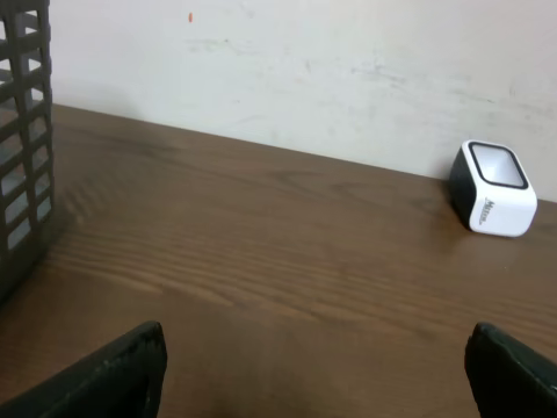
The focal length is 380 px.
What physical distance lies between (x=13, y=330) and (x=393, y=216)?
0.40 meters

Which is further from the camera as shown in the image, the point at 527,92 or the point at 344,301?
the point at 527,92

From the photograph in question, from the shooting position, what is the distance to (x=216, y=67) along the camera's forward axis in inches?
22.20

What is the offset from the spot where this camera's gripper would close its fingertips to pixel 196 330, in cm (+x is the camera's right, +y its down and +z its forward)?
(-7.1, 6.0, 20.3)

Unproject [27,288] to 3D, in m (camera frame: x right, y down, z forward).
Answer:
(-0.197, 0.063, 0.313)

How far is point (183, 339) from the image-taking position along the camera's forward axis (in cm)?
29.0

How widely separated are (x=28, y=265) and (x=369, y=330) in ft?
0.95

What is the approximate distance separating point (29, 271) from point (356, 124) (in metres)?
0.45

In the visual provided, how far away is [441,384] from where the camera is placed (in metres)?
0.28

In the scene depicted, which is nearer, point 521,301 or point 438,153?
point 521,301

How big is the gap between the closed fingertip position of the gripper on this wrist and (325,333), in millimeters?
228

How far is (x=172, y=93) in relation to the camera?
595 millimetres

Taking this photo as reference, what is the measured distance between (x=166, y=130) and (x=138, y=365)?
0.56m

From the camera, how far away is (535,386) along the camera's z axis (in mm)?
62

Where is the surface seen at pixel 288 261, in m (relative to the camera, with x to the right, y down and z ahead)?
(0.011, 0.053, 0.382)

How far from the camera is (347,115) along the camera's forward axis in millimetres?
574

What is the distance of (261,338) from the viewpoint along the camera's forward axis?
0.30m

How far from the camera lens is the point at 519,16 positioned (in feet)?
1.55

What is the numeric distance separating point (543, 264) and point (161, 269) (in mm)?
443

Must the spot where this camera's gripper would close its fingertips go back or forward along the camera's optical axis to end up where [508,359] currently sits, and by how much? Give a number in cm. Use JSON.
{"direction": "back", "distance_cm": 2.5}

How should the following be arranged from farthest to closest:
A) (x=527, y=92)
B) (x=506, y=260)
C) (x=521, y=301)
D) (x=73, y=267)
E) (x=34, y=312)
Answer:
(x=527, y=92), (x=506, y=260), (x=521, y=301), (x=73, y=267), (x=34, y=312)

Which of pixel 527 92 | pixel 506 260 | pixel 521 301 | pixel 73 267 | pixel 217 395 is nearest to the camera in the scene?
pixel 217 395

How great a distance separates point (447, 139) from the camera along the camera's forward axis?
1.874 feet

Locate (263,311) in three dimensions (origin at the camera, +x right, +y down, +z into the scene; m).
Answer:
(-0.012, 0.087, 0.323)

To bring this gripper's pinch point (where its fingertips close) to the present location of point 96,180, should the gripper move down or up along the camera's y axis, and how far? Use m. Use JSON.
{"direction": "up", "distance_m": 0.067}

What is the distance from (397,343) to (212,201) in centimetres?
26.0

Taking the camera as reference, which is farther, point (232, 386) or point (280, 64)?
point (280, 64)
